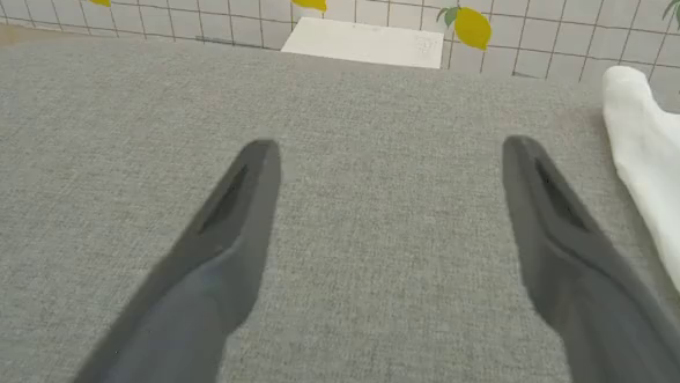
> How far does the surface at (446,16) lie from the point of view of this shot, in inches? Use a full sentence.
Seen from the camera, the surface at (446,16) lies at a depth of 31.9 inches.
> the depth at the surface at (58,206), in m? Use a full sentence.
The surface at (58,206) has a depth from the camera of 0.243 meters.
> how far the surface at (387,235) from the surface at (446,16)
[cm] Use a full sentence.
The surface at (446,16) lies at a distance from the surface at (387,235) of about 65.9 centimeters.
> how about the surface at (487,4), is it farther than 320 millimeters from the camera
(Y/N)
Y
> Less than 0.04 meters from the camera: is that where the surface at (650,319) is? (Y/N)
N
